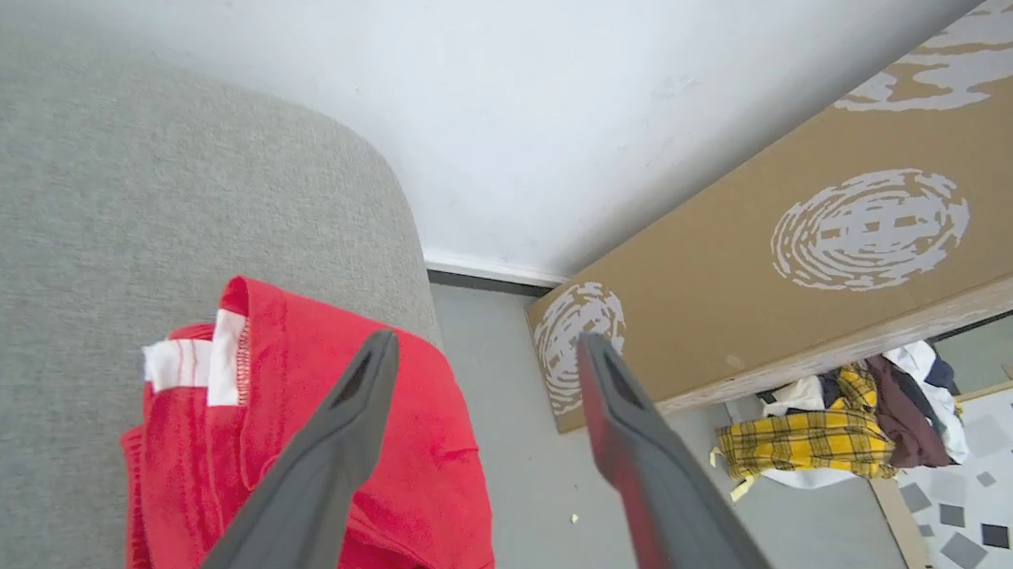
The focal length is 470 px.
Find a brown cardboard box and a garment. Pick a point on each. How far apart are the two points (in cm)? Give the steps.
Brown cardboard box: pixel (906, 221), depth ≈ 46.0 cm
Garment: pixel (834, 439), depth ≈ 87.2 cm
Difference in the image plane ≈ 43.1 cm
Depth difference = 87.2 - 46.0 = 41.2 cm
Total distance = √(difference in the image plane² + depth difference²) = √(43.1² + 41.2²) = 59.6 cm
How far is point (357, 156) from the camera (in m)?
0.362
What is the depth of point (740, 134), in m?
0.605
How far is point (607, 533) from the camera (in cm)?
72.2
